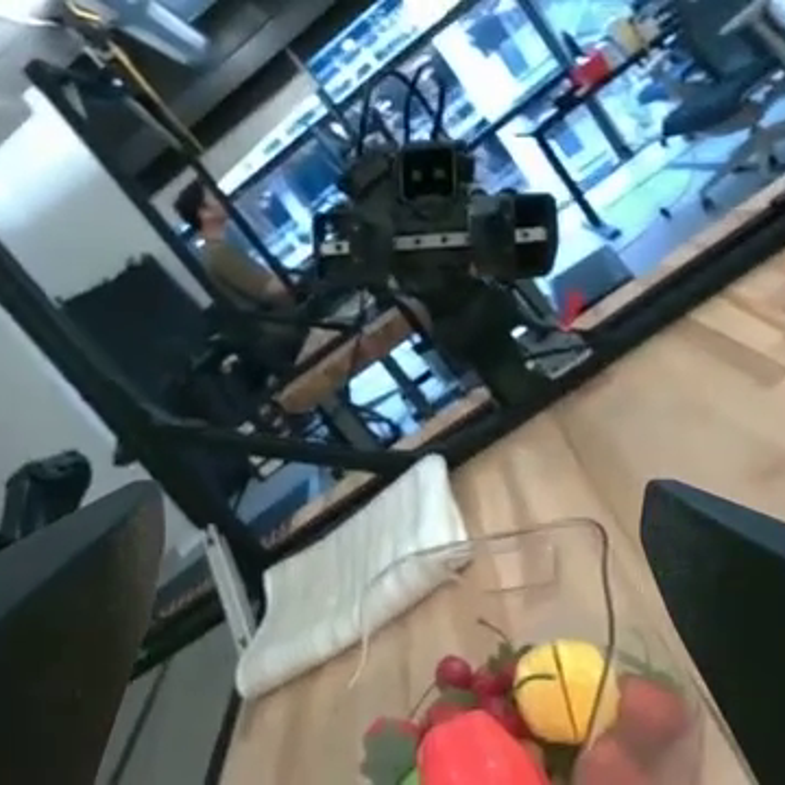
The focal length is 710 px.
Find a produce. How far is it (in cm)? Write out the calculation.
Pixel: (561, 672)
Edges: (519, 711), (608, 673)
Size in pixels = √((608 − 519)² + (711 − 673)²) = 97 px
Real size ≈ 4.5 cm
Depth = focal length × real size ÷ size in pixels = 710 × 4.5 ÷ 97 = 32.9 cm
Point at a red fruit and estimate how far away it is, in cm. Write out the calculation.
Pixel: (653, 711)
Edges: (620, 687), (672, 740)
Size in pixels = √((672 − 620)² + (740 − 687)²) = 74 px
Real size ≈ 3.5 cm
Depth = focal length × real size ÷ size in pixels = 710 × 3.5 ÷ 74 = 33.6 cm
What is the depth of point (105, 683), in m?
0.09
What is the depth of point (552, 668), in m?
0.34
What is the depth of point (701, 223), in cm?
343.8
